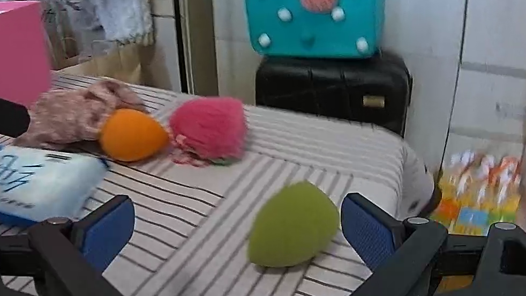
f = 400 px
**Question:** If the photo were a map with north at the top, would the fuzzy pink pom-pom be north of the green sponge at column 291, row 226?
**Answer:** Yes

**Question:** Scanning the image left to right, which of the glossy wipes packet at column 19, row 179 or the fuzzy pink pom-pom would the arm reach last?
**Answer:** The fuzzy pink pom-pom

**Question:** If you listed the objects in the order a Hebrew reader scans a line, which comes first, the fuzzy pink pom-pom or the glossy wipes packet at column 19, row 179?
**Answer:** The fuzzy pink pom-pom

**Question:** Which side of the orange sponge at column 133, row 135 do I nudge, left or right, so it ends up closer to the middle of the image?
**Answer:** Left

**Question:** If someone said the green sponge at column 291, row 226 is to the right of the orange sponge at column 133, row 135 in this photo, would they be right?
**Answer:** Yes

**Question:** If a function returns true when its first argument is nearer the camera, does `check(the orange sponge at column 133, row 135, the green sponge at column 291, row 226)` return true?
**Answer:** No

